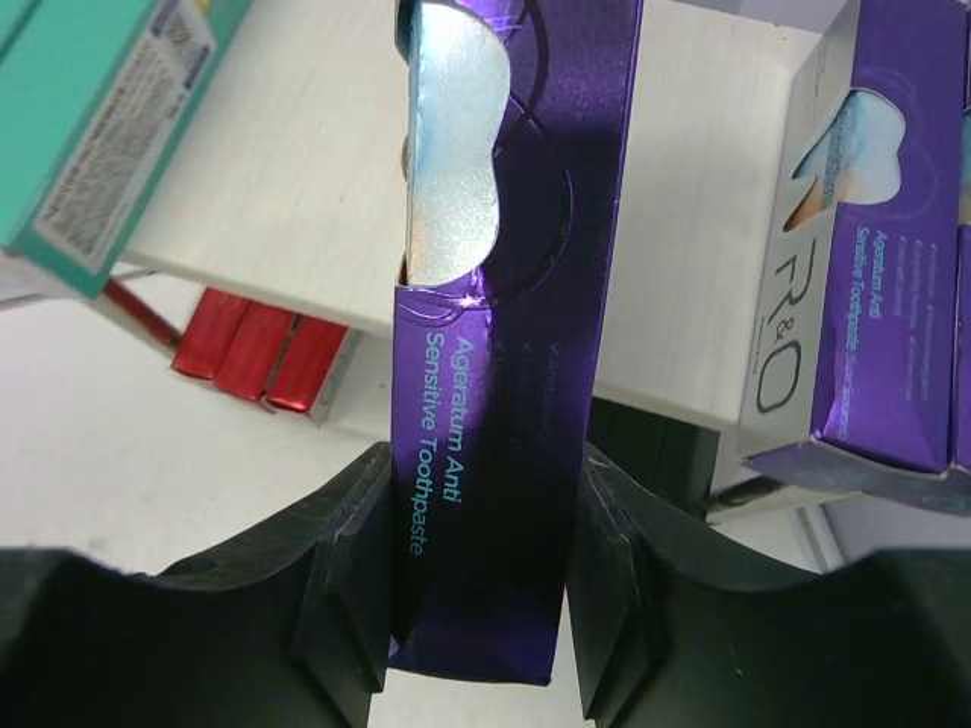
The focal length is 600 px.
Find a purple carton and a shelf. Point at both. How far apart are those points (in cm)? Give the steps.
Purple carton: pixel (510, 304), depth ≈ 11.0 cm
Shelf: pixel (296, 167), depth ≈ 25.0 cm
Difference in the image plane ≈ 11.0 cm
Depth difference = 25.0 - 11.0 = 14.0 cm
Straight-line distance = √(difference in the image plane² + depth difference²) = √(11.0² + 14.0²) = 17.8 cm
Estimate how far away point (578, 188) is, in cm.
10.5
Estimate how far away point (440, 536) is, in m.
0.12
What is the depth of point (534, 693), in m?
0.50
